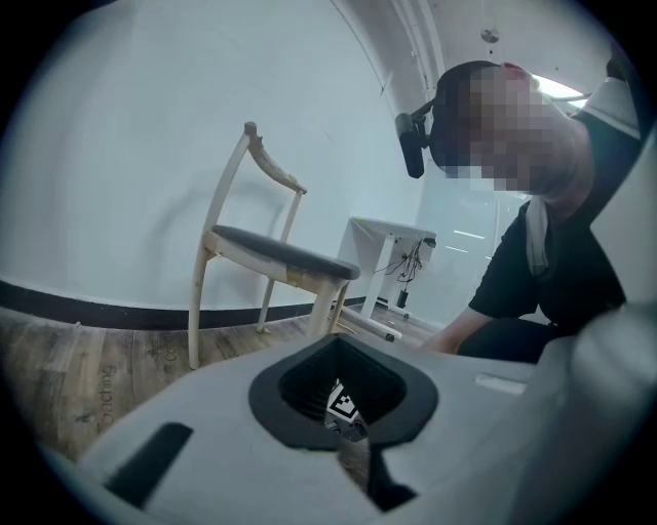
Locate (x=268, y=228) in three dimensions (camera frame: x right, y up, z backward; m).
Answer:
(-0.274, 0.150, -0.649)

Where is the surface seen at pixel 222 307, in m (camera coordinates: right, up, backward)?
(-0.449, -0.188, -0.554)

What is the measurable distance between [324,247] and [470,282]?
1.965 meters

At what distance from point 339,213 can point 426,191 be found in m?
1.826

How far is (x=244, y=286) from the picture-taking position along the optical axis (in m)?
0.622

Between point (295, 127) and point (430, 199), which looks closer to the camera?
point (295, 127)

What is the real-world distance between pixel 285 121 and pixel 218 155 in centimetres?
34.7

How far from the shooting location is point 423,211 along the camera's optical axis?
6.523ft

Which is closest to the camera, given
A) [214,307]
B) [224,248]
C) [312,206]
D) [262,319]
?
[224,248]

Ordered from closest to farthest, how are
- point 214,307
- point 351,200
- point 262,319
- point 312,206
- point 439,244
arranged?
point 214,307 → point 262,319 → point 312,206 → point 351,200 → point 439,244

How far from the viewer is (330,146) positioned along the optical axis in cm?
78.1

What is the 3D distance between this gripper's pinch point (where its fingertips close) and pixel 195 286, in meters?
0.380

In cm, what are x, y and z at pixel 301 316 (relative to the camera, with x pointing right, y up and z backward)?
(-19.1, -35.6, -97.1)

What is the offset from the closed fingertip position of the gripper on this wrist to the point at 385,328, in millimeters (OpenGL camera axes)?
(384, -424, -914)

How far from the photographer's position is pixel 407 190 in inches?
83.02

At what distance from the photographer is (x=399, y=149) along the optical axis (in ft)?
5.366

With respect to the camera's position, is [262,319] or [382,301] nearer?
[262,319]

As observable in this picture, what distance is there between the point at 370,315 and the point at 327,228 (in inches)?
28.37

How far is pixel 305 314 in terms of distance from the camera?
1004 millimetres

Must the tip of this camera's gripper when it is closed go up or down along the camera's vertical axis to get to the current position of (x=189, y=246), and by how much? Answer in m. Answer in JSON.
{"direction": "up", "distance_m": 0.105}

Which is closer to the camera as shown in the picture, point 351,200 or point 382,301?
point 351,200

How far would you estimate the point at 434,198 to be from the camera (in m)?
1.915

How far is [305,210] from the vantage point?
79.1cm

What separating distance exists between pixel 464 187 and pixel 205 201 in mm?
2804

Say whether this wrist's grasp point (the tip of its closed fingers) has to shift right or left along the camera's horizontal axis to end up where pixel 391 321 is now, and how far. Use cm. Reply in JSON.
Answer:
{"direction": "right", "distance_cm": 63.5}

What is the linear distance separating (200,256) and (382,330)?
3.650 ft

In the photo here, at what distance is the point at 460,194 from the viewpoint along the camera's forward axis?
1.718 metres
